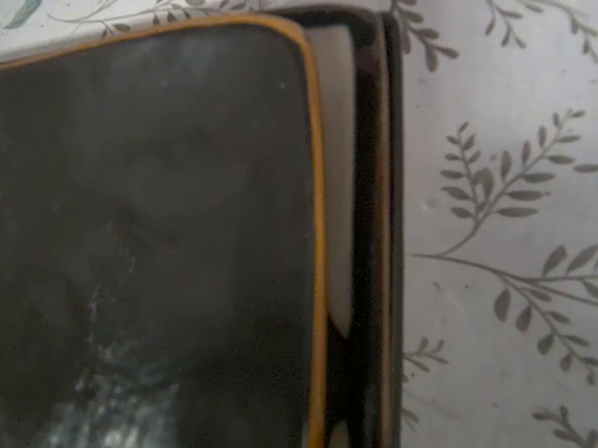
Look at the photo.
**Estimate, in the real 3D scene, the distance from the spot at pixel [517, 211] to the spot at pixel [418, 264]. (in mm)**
27 mm

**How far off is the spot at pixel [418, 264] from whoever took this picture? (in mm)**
139 mm

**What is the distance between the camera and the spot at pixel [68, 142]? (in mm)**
112 mm

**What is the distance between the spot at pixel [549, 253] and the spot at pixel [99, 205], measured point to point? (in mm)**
107 mm

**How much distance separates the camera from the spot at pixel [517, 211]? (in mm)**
132 mm

